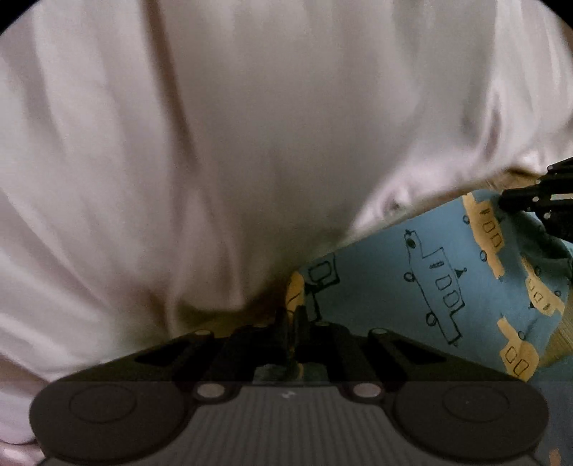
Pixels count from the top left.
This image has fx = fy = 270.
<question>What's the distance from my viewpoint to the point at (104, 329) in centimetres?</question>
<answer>15.3 centimetres.</answer>
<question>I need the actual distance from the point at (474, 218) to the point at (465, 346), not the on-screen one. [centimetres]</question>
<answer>Best guess: 11.9 centimetres.</answer>
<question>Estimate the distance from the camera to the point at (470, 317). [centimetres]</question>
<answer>Close to 17.3 centimetres.</answer>
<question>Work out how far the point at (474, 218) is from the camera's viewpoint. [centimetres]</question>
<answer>Somewhere near 20.6 centimetres.</answer>
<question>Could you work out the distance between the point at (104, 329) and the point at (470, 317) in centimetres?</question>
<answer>Looks like 28.4 centimetres.</answer>
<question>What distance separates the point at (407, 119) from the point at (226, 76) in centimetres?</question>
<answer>Around 13.7 centimetres.</answer>
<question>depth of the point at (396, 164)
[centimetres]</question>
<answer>Looks like 19.2 centimetres.</answer>
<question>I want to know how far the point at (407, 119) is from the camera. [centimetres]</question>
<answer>Roughly 16.3 centimetres.</answer>
